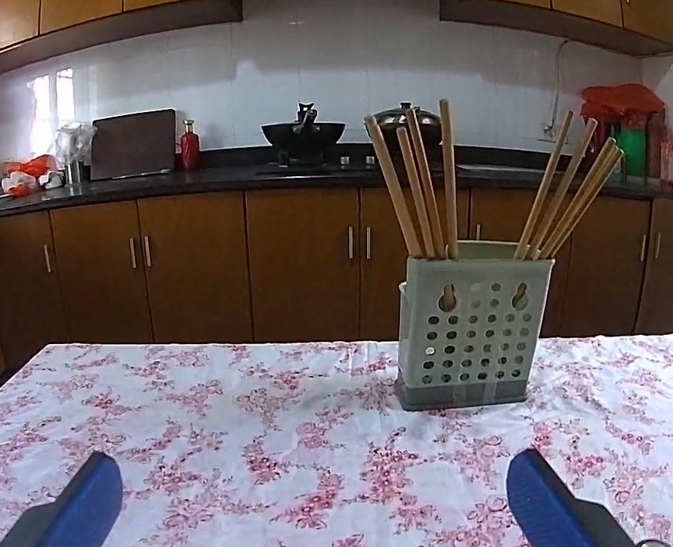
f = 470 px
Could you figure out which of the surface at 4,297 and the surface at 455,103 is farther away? The surface at 455,103
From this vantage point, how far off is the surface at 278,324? 159 centimetres
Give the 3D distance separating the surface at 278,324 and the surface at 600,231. 122 centimetres
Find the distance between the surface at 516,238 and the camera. 153 centimetres
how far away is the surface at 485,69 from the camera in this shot 190 centimetres
